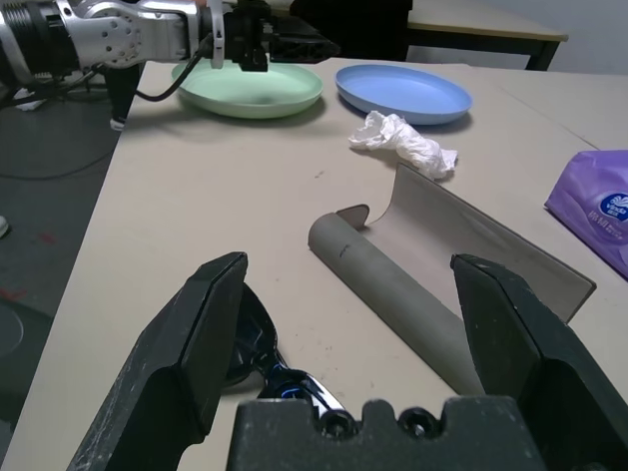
i need the depth for the point at (94, 113)
Measure in m.

2.094 m

i need the depth for the point at (566, 88)
Measure in m.

0.751 m

i need the depth for the point at (143, 16)
Measure in m.

0.346 m

